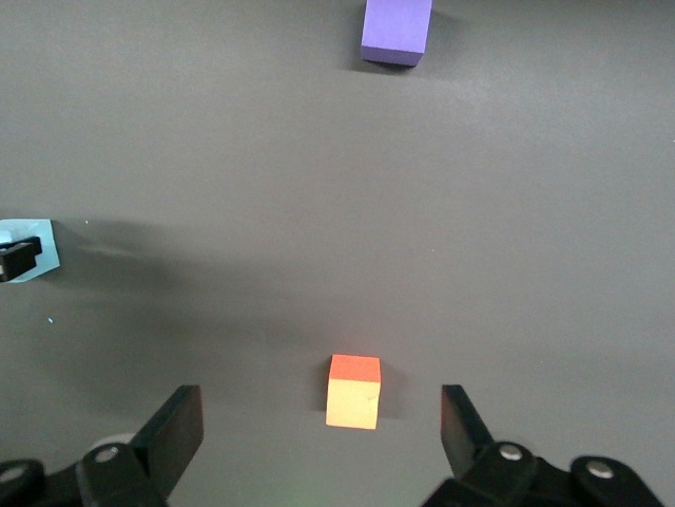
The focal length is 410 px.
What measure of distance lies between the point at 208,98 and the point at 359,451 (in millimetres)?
491

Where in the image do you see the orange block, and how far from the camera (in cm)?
[352,391], 47.0 cm

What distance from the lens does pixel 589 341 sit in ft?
1.65

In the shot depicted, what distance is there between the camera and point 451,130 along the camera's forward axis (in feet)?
1.50

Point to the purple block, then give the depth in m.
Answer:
(398,30), 0.386 m

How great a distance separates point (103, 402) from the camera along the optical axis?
565mm

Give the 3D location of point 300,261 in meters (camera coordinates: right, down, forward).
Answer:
(-0.049, 0.008, 0.502)

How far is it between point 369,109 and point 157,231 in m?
0.30

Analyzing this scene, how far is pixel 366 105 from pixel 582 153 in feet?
0.82

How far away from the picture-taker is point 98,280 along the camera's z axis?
52.5 centimetres

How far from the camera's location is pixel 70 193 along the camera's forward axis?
1.646 ft

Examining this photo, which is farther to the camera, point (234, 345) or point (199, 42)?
point (234, 345)

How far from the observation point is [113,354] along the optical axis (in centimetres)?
54.7

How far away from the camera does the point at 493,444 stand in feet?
0.37

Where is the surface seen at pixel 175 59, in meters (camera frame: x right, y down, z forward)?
(-0.186, -0.221, 0.458)

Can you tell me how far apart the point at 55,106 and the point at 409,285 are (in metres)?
0.47

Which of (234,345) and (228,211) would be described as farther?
(234,345)

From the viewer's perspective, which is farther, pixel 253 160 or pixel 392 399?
pixel 392 399

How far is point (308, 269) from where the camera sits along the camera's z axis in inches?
19.84
